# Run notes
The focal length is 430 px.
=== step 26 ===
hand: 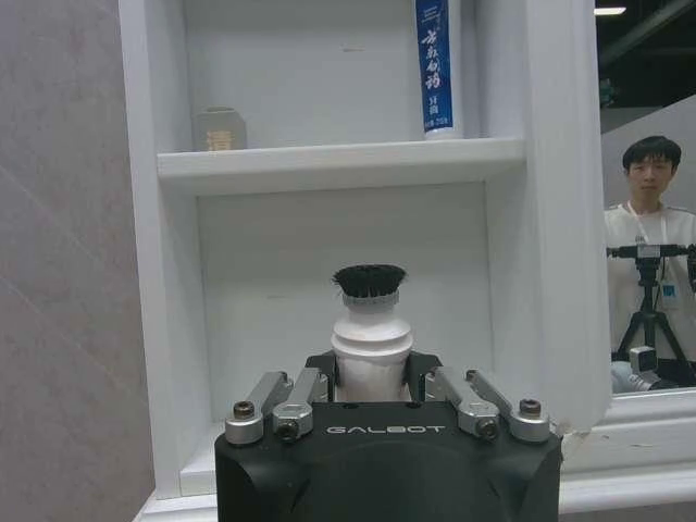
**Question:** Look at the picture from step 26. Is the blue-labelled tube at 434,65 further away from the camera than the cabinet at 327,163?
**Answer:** yes

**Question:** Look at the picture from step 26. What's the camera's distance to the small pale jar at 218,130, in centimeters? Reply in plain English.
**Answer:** The z-distance from the camera to the small pale jar at 218,130 is 32.0 centimetres.

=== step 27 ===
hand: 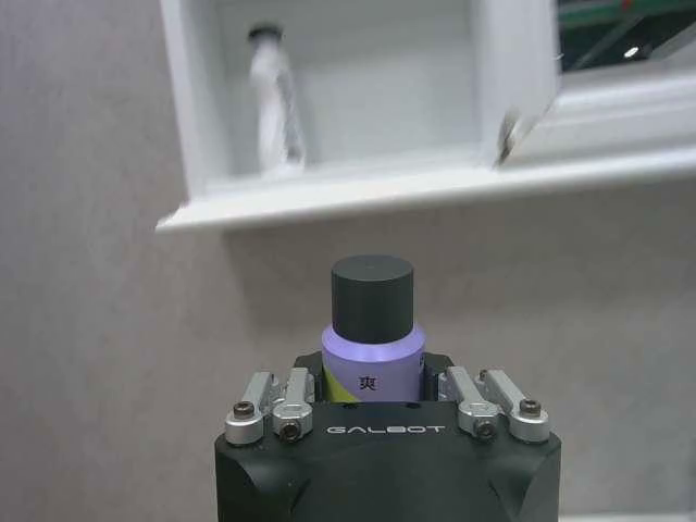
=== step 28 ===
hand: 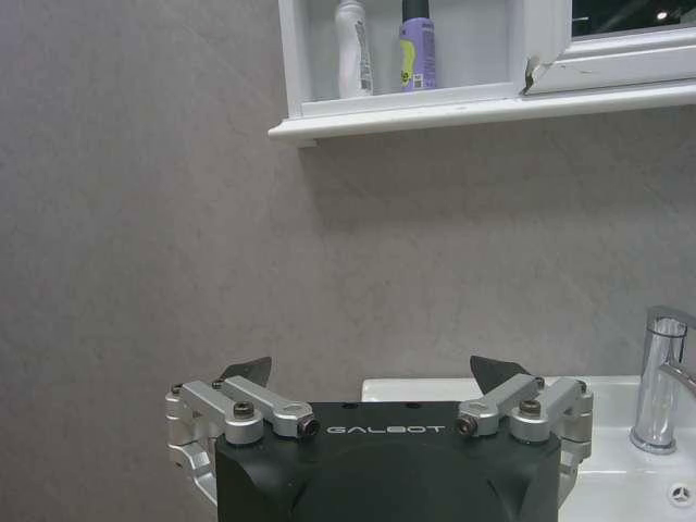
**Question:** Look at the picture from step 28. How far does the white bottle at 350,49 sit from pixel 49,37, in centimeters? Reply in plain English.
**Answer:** The 3D distance between pixel 49,37 and the white bottle at 350,49 comes to 45.5 centimetres.

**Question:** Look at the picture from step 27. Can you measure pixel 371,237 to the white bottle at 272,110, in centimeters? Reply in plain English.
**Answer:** distance from pixel 371,237 to the white bottle at 272,110 is roughly 15.7 centimetres

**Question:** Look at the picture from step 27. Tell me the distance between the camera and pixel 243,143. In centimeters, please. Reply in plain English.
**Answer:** The distance from the camera to pixel 243,143 comes out to 45.6 centimetres.

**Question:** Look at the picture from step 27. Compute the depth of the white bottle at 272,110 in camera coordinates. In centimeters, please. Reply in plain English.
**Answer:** Seen from the camera, the white bottle at 272,110 lies at a depth of 38.4 centimetres.

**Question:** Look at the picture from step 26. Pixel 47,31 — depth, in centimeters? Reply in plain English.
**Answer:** Measured from the camera, pixel 47,31 is 35.3 centimetres away.

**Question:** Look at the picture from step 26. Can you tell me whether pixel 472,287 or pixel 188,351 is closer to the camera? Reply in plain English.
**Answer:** Checking pixel 472,287 against pixel 188,351, the one with less depth is pixel 188,351.

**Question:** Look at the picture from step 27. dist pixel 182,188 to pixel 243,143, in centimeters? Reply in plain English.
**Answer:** From pixel 182,188 to pixel 243,143 it is 8.3 centimetres.

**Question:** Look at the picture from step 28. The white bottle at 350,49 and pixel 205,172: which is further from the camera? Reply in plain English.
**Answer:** Between the white bottle at 350,49 and pixel 205,172, the object deeper in the scene is pixel 205,172.

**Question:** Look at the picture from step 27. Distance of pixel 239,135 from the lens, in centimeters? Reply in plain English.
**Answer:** The range from the camera to pixel 239,135 is 45.4 centimetres.

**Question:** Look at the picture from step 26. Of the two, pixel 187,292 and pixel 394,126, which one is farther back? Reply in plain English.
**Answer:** Comparing pixel 187,292 with pixel 394,126, the object at greater depth is pixel 394,126.

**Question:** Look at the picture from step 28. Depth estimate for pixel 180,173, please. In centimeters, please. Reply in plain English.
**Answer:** From the lens, pixel 180,173 is about 63.1 centimetres away.

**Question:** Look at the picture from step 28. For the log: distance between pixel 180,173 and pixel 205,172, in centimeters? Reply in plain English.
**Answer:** The actual distance between pixel 180,173 and pixel 205,172 is close to 4.1 centimetres.

